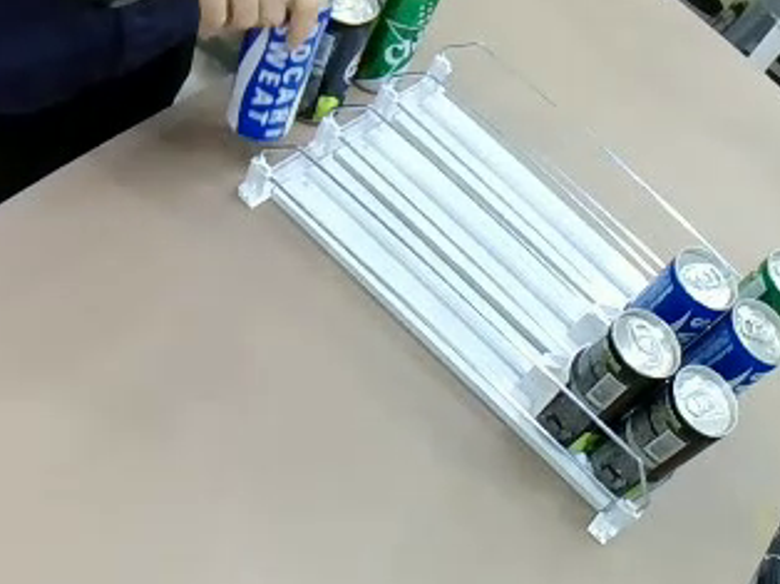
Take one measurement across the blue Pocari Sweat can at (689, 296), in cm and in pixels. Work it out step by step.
Physical span: about 5.1 cm
Edge pixels: (663, 270), (716, 322)
Span in the image = sqrt((716 - 663)^2 + (322 - 270)^2) = 74 px
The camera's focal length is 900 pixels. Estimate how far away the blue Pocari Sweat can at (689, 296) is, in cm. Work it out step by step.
Distance from the camera = focal length * physical span / span in the image = 900 * 5.1 / 74 = 62.0 cm
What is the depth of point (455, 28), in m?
0.853
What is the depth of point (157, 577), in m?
0.514
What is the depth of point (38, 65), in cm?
70.6
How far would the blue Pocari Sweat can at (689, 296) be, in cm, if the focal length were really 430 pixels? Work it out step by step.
Distance from the camera = focal length * physical span / span in the image = 430 * 5.1 / 74 = 29.6 cm
